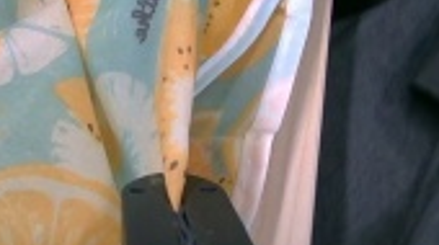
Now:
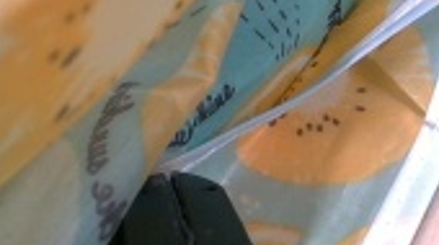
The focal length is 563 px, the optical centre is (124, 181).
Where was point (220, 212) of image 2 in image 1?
on the gripper
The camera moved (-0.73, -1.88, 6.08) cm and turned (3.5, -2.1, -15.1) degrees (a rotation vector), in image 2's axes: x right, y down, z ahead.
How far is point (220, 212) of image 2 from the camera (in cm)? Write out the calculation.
In image 1: it moves with the camera, so can't triangulate
Estimated depth ≈ 8.9 cm
